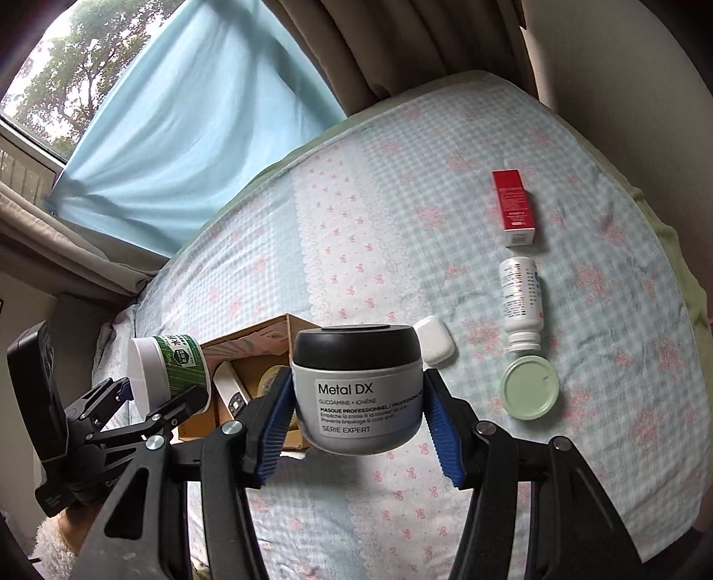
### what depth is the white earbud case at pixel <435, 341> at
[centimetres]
Maybe 32.8 cm.

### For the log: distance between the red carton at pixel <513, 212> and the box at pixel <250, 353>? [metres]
~0.467 m

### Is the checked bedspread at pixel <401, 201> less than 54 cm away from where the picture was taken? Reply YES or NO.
YES

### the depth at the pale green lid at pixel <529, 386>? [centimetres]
About 24.0 cm from the camera.

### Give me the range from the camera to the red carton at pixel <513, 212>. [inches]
Looks like 11.7 in.

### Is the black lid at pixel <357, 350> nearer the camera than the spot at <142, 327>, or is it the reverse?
The black lid at pixel <357, 350> sits closer.

